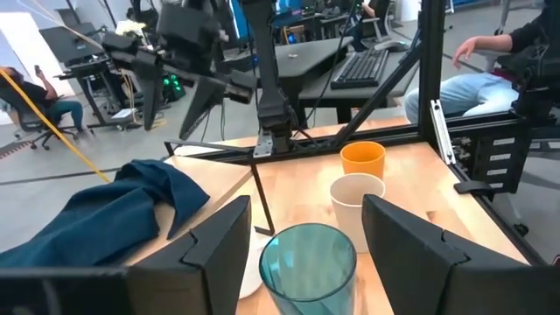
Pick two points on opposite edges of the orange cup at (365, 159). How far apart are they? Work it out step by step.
Real size ≈ 7.9 cm
Edges: (341, 157), (383, 161)
Apparent size = √((383 − 341)² + (161 − 157)²) = 42 px
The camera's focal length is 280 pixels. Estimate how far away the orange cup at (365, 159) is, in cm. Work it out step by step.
Depth = focal length × real size / apparent size = 280 × 7.9 / 42 = 52.7 cm
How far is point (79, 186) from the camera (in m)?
2.77
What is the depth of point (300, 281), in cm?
30.7
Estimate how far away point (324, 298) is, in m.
0.22
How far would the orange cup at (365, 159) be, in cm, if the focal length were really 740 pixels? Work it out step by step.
Depth = focal length × real size / apparent size = 740 × 7.9 / 42 = 139.2 cm
